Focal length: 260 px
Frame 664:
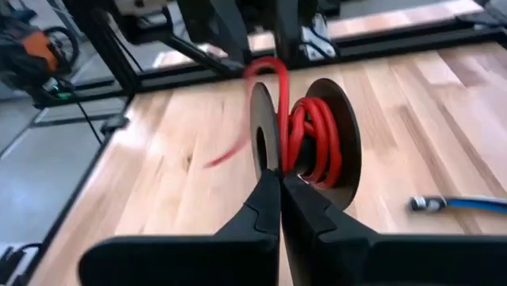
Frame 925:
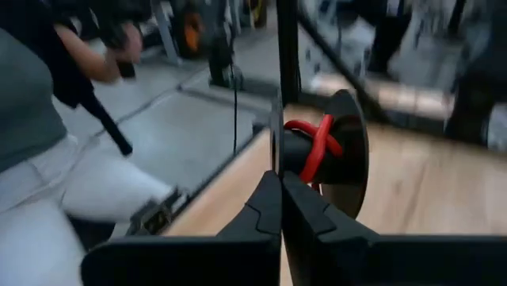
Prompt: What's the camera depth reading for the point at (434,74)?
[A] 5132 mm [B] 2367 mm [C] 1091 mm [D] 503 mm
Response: B

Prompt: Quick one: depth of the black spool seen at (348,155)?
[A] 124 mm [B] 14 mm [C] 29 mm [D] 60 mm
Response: A

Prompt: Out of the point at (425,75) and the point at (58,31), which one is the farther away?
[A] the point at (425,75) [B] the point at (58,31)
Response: A

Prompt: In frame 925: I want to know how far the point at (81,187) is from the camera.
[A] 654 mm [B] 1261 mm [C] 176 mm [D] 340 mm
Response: A

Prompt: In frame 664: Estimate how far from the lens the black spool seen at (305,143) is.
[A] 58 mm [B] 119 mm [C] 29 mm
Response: B

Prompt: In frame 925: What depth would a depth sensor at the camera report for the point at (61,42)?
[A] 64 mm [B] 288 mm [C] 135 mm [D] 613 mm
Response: D

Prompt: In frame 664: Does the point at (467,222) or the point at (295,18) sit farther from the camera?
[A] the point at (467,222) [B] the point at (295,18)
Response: A

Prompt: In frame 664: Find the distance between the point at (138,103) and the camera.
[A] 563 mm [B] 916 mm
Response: A

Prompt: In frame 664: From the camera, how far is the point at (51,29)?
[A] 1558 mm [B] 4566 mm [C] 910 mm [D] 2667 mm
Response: D

